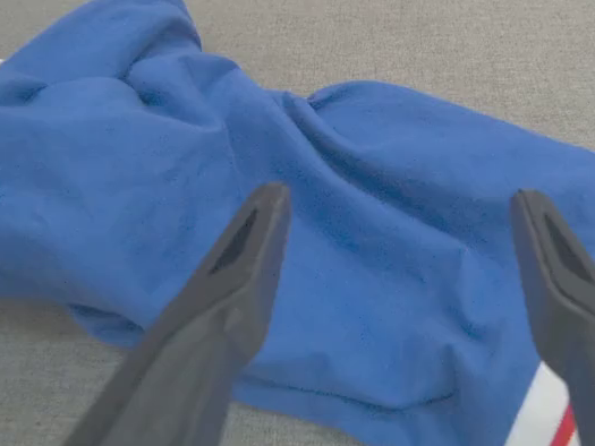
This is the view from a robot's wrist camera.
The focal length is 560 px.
**i need the depth for the surface at (511,142)**
21.1 cm

**Measure how far the garment near (161,186) and the surface at (268,108) are from each other.**
5.4 cm

**Depth-wise, how much farther is the surface at (268,108) than the surface at (91,277)?**
3.9 cm

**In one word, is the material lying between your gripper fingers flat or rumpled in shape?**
Rumpled

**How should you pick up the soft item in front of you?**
Pinch a raised fold and lift gently.

**How far is the garment near (161,186) from where the picture was taken?**
19.8 cm

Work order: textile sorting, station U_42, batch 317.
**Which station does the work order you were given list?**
Station U_42

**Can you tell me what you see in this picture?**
A crumpled blue cloth with white and red stripes at one corner lies on a grey woven surface, between two dark gripper fingers.

